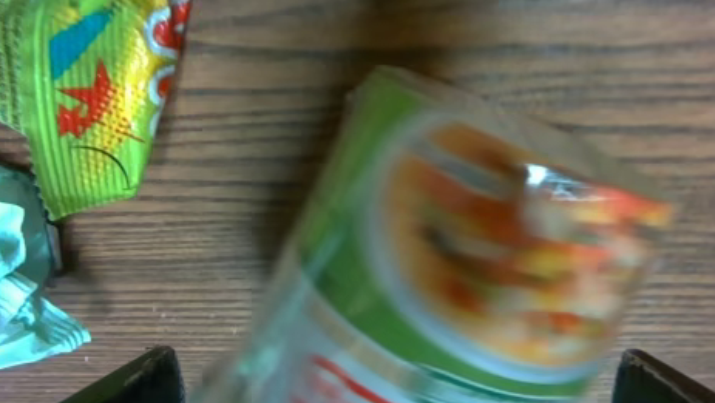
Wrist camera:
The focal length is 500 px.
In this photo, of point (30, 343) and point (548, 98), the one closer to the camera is point (548, 98).
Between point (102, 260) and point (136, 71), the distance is 8.1 cm.
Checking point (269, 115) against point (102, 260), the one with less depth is point (269, 115).
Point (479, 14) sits 13.0 cm from the camera.
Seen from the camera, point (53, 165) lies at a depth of 13.6 cm.
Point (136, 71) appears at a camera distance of 13.4 cm.
